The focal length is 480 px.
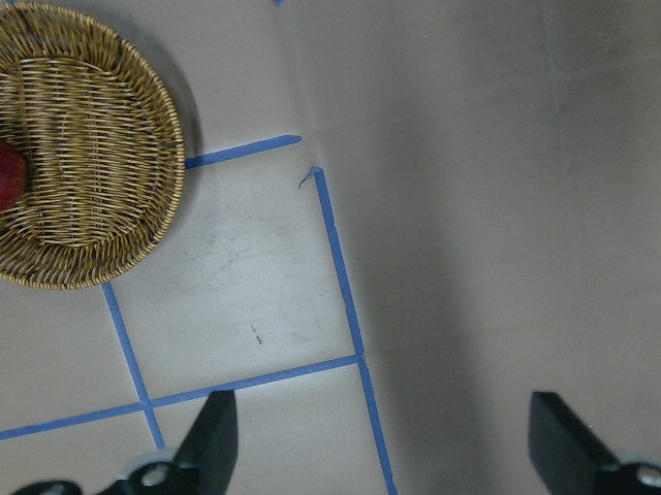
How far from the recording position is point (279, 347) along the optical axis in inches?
19.56

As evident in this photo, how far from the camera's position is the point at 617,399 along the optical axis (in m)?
0.517

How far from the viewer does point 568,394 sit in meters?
0.514

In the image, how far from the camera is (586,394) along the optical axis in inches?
20.27

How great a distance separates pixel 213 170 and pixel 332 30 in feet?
0.565

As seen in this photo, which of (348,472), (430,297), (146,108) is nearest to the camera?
(146,108)

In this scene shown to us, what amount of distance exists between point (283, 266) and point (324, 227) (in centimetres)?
5.8

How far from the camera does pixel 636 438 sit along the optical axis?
52.6 cm

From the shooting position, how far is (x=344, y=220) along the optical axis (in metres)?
0.474

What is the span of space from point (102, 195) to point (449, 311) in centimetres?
36.3

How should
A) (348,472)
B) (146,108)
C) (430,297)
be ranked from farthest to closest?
(348,472) → (430,297) → (146,108)

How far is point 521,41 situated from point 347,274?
27.7 centimetres

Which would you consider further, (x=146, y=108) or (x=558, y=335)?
(x=558, y=335)

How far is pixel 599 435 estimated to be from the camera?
52.5 cm

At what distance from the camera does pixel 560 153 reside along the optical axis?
1.532 ft

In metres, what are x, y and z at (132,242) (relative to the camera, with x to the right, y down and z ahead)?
(-0.194, -0.004, 0.457)

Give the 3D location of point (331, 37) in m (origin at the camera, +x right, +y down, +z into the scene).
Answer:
(-0.004, -0.194, 0.443)

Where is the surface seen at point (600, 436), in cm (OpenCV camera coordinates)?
(29.3, 21.0, 52.5)

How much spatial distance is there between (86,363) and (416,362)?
34.5 cm

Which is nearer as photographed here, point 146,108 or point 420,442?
point 146,108

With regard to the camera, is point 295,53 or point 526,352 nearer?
point 295,53

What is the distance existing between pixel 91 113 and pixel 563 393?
1.820 ft

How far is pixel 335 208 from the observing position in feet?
1.548
